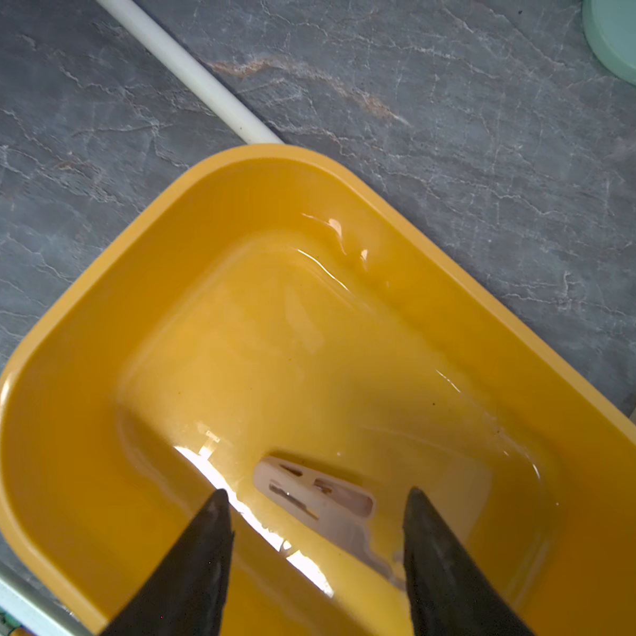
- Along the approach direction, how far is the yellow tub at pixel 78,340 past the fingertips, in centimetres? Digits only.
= 5.1
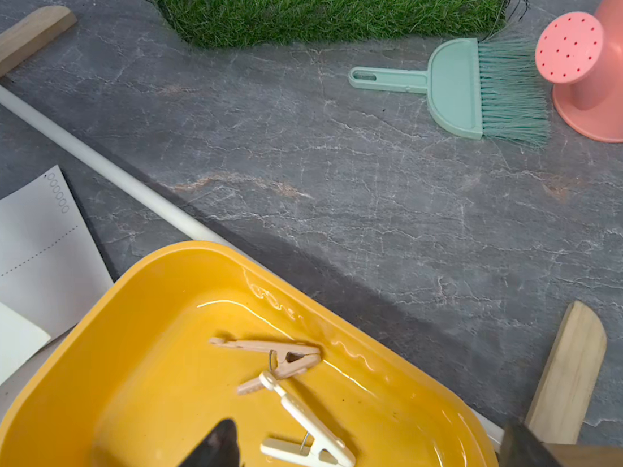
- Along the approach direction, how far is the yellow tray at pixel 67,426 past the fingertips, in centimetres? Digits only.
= 8.9
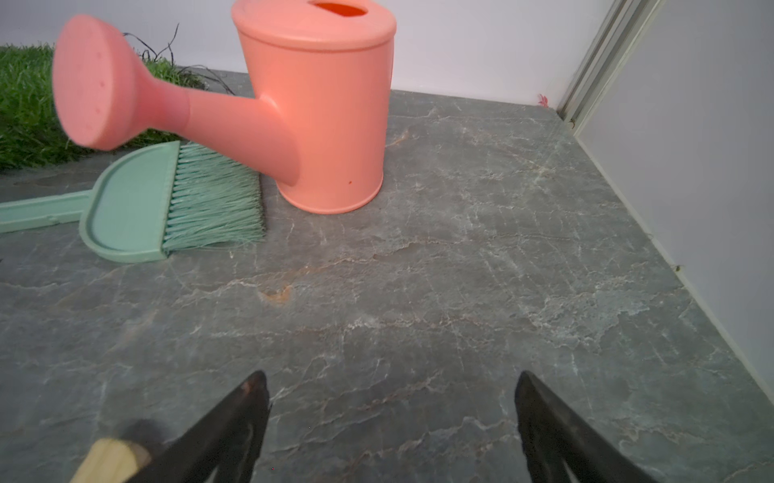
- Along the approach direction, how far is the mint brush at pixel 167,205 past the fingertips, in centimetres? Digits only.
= 12.3
